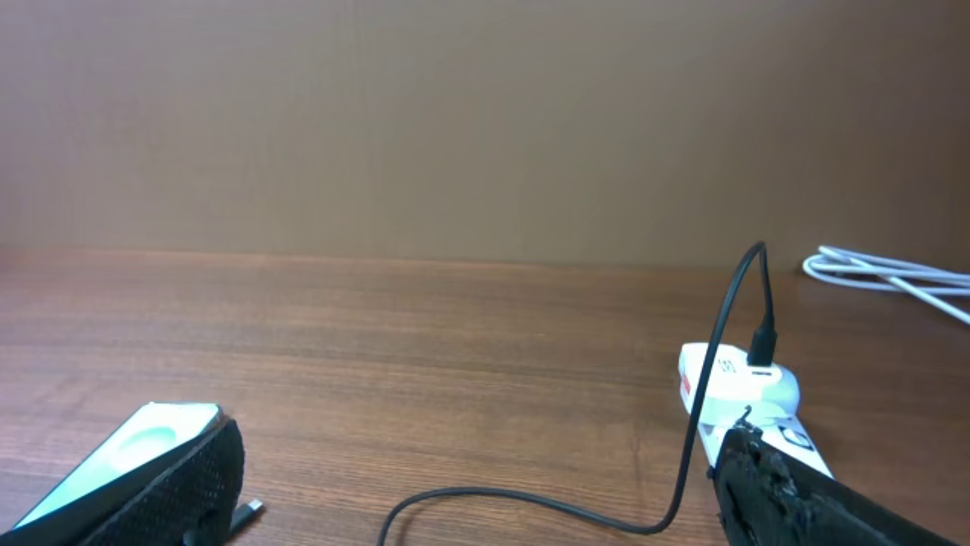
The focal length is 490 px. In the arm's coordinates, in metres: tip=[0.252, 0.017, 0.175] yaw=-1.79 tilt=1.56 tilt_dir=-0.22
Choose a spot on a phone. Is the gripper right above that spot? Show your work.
Phone: at (162, 425)
Spot straight below the gripper: below the picture
Error right in the picture ≈ -0.241 m
Error up in the picture ≈ 0.210 m
Picture right, in the arm's axes = (cos(yaw), sin(yaw)) = (cos(-1.79), sin(-1.79)) = (-0.217, -0.976)
Picture up, in the arm's axes = (-sin(yaw), cos(yaw)) = (0.976, -0.217)
Move = error right × picture right + error up × picture up = -0.241 × (-0.217, -0.976) + 0.210 × (0.976, -0.217) = (0.257, 0.190) m
Goal = tip + move = (0.252, 0.017) + (0.257, 0.190) = (0.509, 0.207) m
Length of the move = √(0.257² + 0.190²) = 0.320 m
Lined up (within 0.02 m)? 0.320 ≥ 0.02, so no
